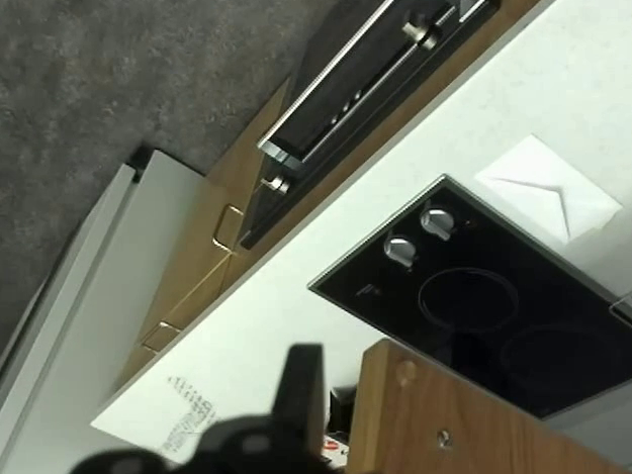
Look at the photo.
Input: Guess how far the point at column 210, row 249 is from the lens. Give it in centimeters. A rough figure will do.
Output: 147 cm
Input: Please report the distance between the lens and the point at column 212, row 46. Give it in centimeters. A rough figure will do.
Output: 192 cm
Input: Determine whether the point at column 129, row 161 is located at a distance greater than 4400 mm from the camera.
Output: No
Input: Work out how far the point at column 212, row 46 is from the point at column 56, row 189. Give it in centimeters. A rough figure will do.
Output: 79 cm
